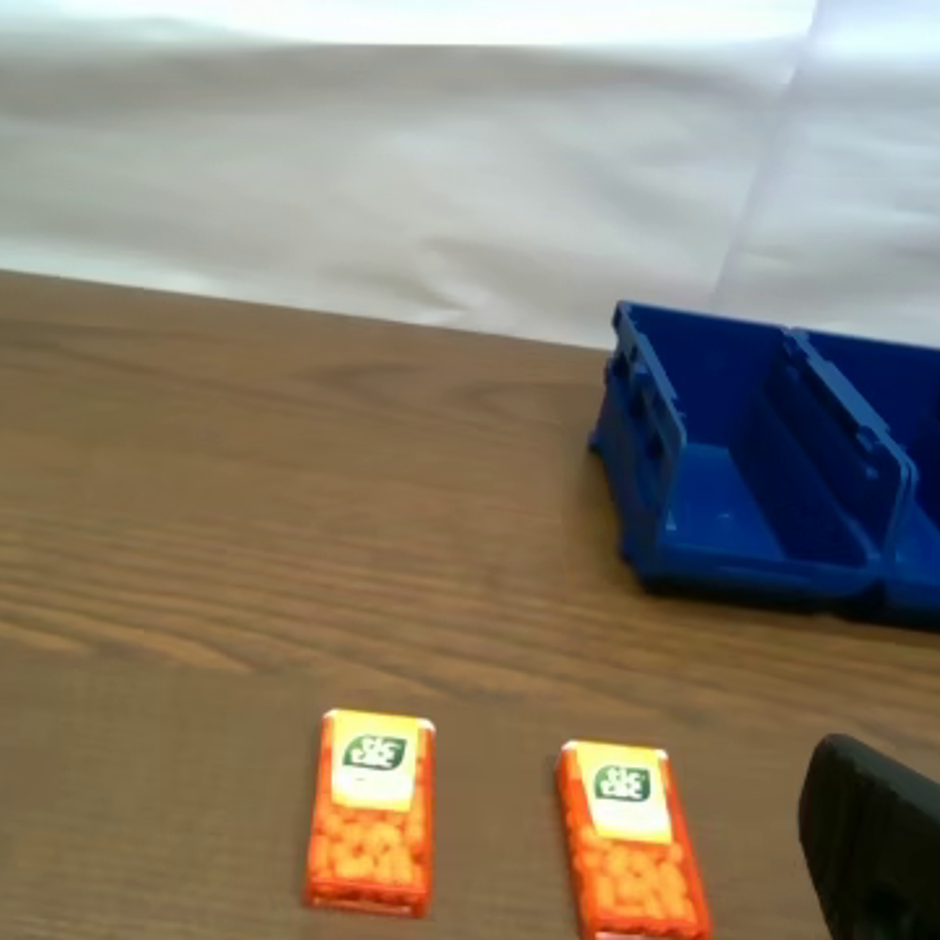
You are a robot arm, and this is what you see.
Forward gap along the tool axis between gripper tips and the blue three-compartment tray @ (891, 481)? about 25.4 centimetres
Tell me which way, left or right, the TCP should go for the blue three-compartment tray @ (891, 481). right
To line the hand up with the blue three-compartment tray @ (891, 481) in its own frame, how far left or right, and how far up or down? right: 19.9 centimetres / down: 8.6 centimetres
